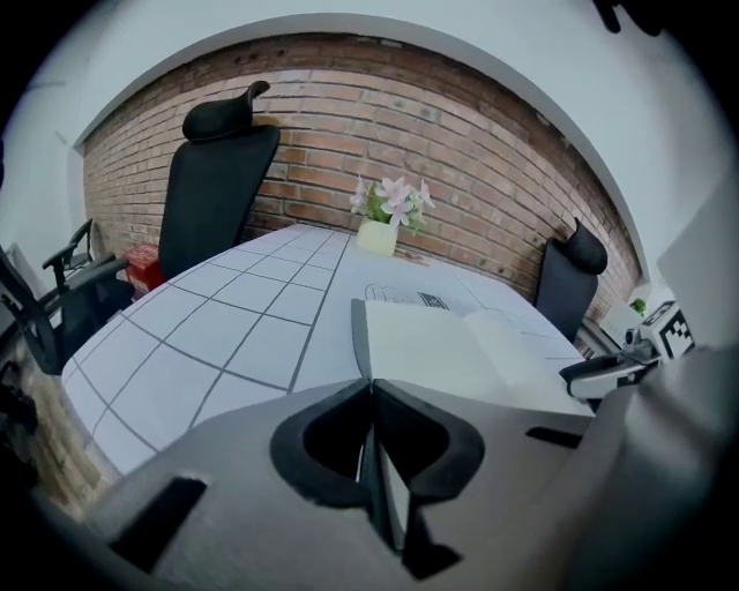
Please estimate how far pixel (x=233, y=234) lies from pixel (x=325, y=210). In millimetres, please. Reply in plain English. Approximately 307 mm.
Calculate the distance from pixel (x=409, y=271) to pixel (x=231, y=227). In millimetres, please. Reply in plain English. That's roughly 430 mm.
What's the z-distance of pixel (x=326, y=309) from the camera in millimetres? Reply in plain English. The camera is 191 mm from pixel (x=326, y=309).
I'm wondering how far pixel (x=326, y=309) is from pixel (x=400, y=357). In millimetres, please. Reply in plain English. About 95 mm, straight-line.
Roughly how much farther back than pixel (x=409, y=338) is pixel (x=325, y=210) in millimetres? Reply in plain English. Around 381 mm deeper.
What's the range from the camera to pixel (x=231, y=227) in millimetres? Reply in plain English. Looks like 333 mm.
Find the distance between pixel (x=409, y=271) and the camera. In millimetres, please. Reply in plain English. I'd say 374 mm.
